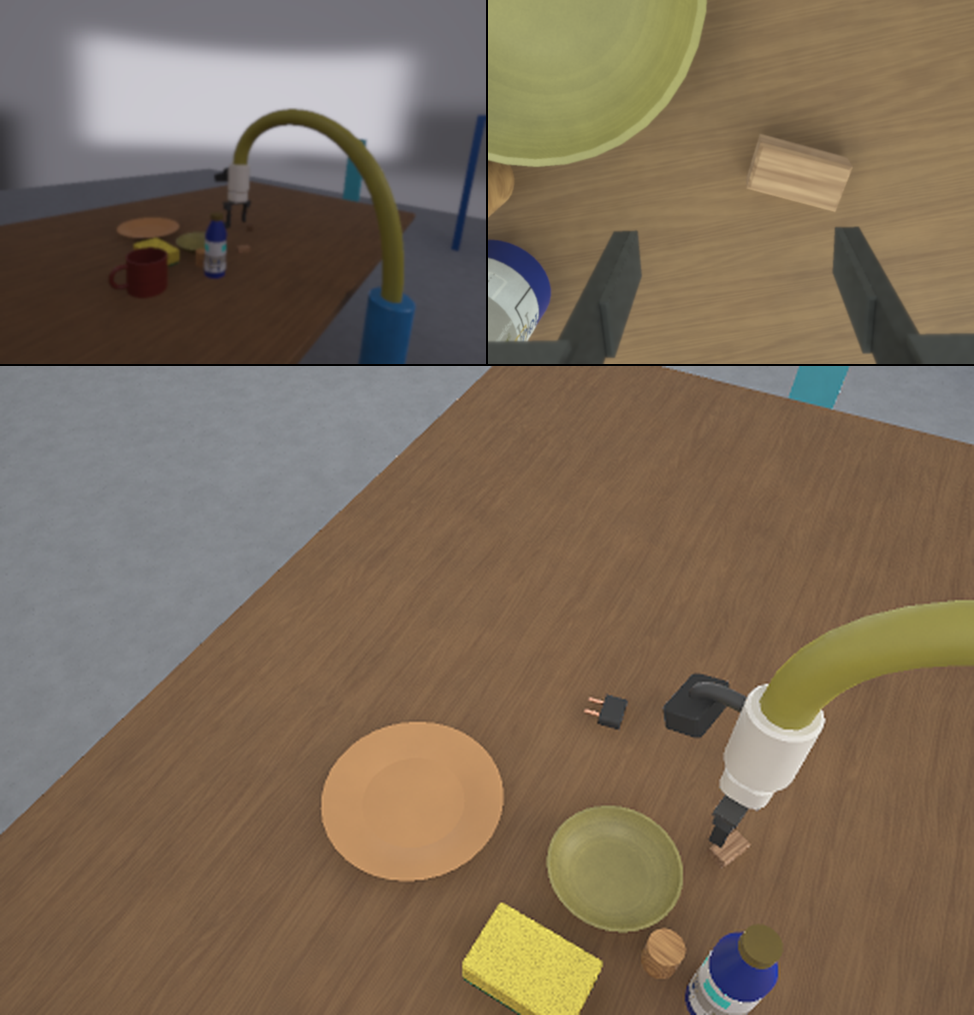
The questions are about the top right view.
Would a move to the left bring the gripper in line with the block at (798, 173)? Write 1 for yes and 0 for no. 0
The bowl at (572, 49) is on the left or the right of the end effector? Left.
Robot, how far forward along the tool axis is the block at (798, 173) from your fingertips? 7.3 centimeters.
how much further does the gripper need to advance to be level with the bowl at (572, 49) 8.5 centimeters.
